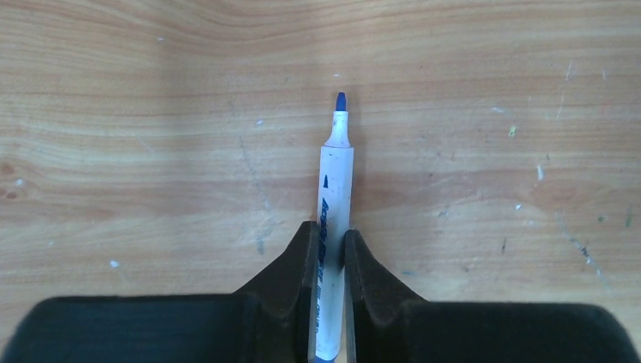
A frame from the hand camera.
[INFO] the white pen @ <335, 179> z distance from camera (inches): 5.5
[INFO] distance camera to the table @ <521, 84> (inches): 5.6
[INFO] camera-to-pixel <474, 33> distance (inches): 5.5
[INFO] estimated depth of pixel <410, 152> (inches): 5.8
